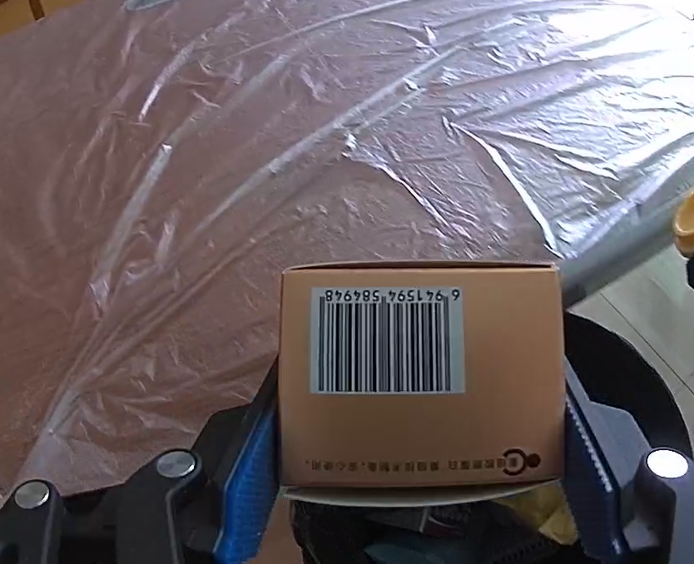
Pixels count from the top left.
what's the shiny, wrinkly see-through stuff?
it's a clear plastic sheet covering the table.
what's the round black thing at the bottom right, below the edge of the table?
it looks like a black bin with some rubbish in it.
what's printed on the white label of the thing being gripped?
it has a barcode of black stripes with a row of digits, upside down in this view.
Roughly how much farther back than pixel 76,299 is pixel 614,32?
around 0.122 metres
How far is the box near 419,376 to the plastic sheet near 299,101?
around 0.234 metres
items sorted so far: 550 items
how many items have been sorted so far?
550 items
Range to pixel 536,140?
around 0.262 metres
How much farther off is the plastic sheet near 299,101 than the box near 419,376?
around 0.198 metres
